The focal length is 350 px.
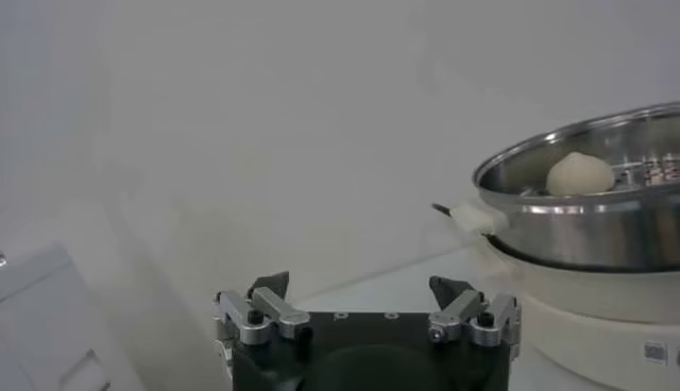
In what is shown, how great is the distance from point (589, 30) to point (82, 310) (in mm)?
1046

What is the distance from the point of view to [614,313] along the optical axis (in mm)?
327

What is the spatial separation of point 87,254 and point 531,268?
0.82 meters

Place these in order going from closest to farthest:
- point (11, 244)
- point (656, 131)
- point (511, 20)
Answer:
point (656, 131), point (511, 20), point (11, 244)

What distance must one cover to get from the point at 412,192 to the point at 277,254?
0.31 metres

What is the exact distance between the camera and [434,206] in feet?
2.26

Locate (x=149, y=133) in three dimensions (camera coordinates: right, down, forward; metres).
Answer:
(-0.365, -0.120, 0.660)

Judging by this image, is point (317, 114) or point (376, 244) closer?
point (317, 114)

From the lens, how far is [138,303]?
0.76 meters

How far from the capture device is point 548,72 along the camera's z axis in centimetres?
64.8

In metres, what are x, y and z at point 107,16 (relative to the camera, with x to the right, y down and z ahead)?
(-0.406, -0.313, 0.601)

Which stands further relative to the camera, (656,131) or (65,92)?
(65,92)

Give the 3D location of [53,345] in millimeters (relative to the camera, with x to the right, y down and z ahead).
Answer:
(-457, 236, 549)

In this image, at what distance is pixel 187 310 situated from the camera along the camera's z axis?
2.537 ft

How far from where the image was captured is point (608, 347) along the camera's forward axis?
0.34 m

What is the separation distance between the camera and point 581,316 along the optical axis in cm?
35.5

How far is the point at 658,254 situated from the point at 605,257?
0.117 ft

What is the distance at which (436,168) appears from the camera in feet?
2.28

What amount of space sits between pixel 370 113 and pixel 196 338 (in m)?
0.63

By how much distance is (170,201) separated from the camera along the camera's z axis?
27.54 inches

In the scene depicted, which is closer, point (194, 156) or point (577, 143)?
point (577, 143)

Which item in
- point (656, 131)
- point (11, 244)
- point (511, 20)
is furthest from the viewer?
point (11, 244)

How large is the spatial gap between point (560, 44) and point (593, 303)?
20.08 inches
